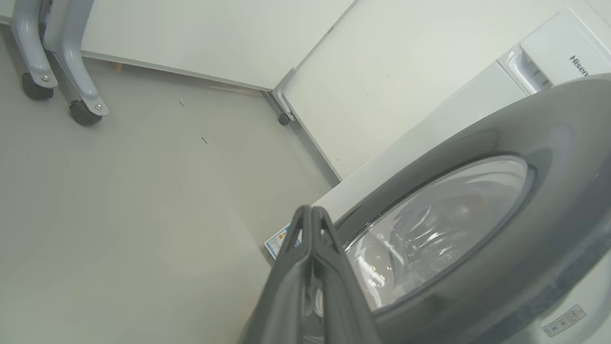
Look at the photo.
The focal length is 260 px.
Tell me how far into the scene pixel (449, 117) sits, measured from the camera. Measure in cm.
roughly 48.1cm
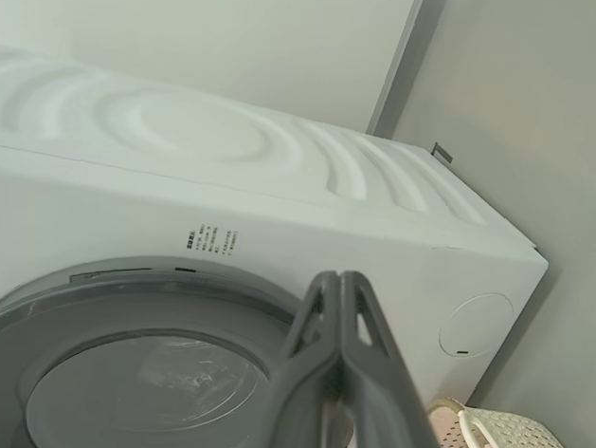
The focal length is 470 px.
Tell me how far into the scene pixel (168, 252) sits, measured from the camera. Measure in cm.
roughly 47.4cm
